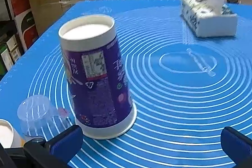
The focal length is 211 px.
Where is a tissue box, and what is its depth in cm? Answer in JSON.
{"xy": [208, 17], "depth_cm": 39.2}
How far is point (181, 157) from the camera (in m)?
0.214
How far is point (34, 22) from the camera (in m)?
1.084
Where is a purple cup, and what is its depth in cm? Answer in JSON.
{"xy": [96, 79], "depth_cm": 19.1}
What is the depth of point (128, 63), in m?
0.351
